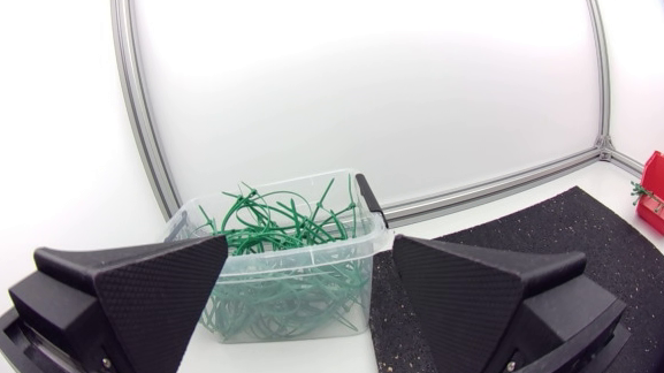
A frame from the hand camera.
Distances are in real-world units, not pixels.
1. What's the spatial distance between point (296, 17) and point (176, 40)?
That's roughly 245 mm.
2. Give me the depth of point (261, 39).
414 mm.
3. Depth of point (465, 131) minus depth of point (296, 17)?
Depth difference is 110 mm.
